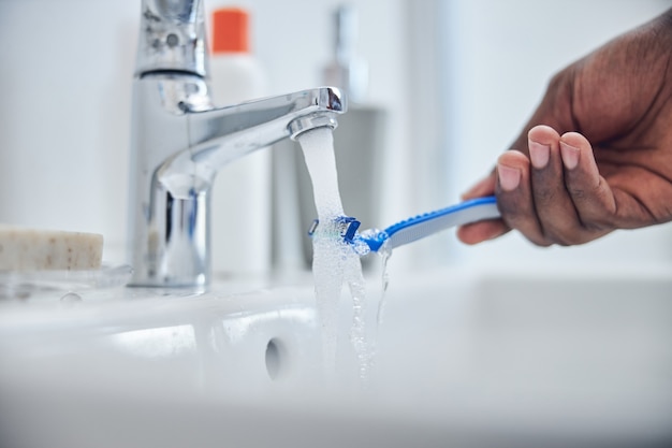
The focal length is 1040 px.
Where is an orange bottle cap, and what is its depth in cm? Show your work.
Position in the image: (230, 30)
Edge pixels: (229, 8), (232, 52)
Span in pixels = √((232 − 229)² + (52 − 8)²) = 44 px
Physical span ≈ 3.2 cm
Depth = focal length × physical span ÷ span in pixels = 1040 × 3.2 ÷ 44 = 75.6 cm
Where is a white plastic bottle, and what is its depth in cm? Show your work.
Position in the image: (246, 171)
Edge pixels: (231, 8), (244, 272)
Span in pixels = √((244 − 231)² + (272 − 8)²) = 264 px
Physical span ≈ 18.8 cm
Depth = focal length × physical span ÷ span in pixels = 1040 × 18.8 ÷ 264 = 74.1 cm
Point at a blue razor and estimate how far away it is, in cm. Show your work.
Position in the image: (418, 224)
Edge pixels: (310, 234), (497, 211)
Span in pixels = √((497 − 310)² + (234 − 211)²) = 188 px
Physical span ≈ 11.1 cm
Depth = focal length × physical span ÷ span in pixels = 1040 × 11.1 ÷ 188 = 61.4 cm
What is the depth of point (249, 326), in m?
0.538
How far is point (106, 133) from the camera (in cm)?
73.2
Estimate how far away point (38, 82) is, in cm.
68.0
